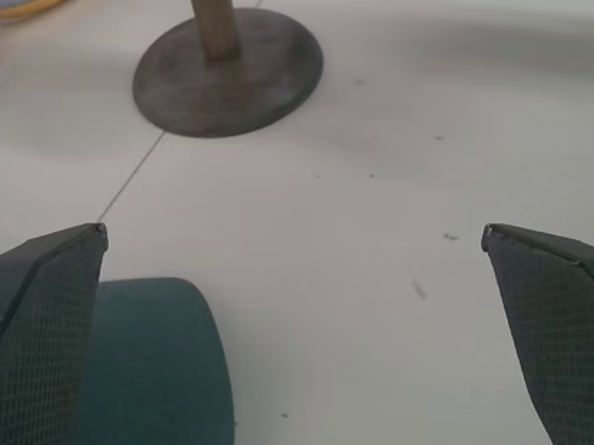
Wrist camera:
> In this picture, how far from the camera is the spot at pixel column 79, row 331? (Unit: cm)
8.6 centimetres.
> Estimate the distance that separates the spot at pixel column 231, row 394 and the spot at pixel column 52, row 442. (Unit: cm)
It comes to 21.0 centimetres.
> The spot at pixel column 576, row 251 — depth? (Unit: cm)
It's about 8.5 centimetres away.
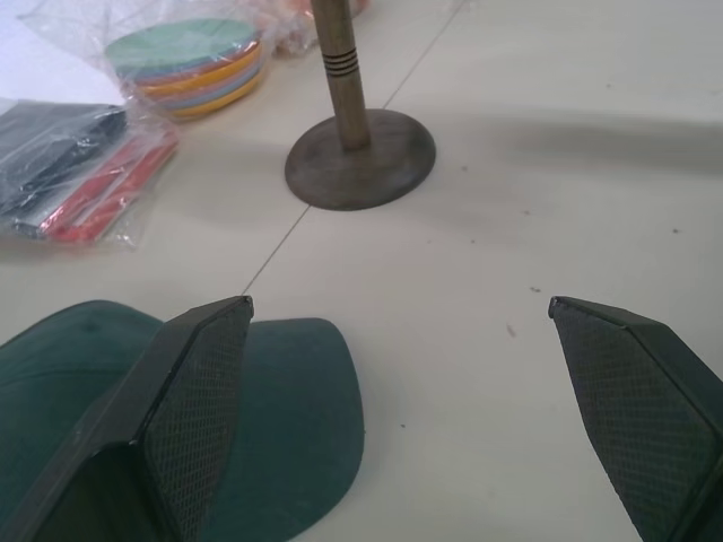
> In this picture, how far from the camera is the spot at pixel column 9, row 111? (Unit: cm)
52.7 centimetres.
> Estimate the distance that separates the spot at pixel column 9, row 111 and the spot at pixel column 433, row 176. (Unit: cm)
It comes to 51.2 centimetres.
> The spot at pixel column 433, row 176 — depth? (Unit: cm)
It's about 42.2 centimetres away.
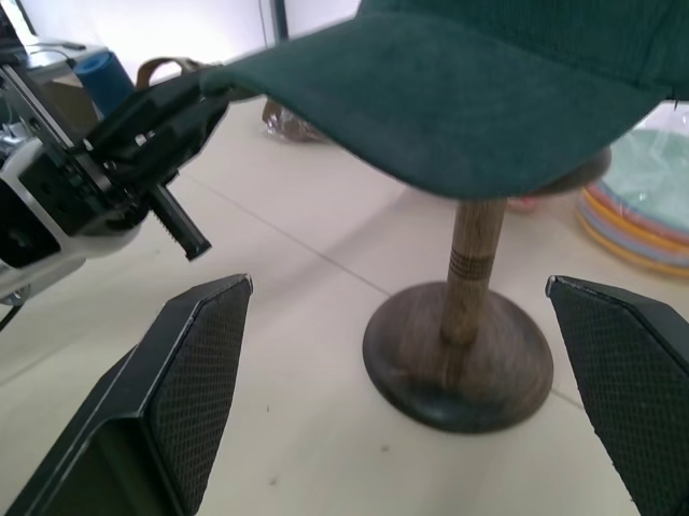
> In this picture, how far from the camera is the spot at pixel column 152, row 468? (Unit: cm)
6.0 centimetres.
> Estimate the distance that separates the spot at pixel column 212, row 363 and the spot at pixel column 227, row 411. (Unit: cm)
It comes to 1.4 centimetres.
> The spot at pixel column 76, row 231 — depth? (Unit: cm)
It's about 20.3 centimetres away.
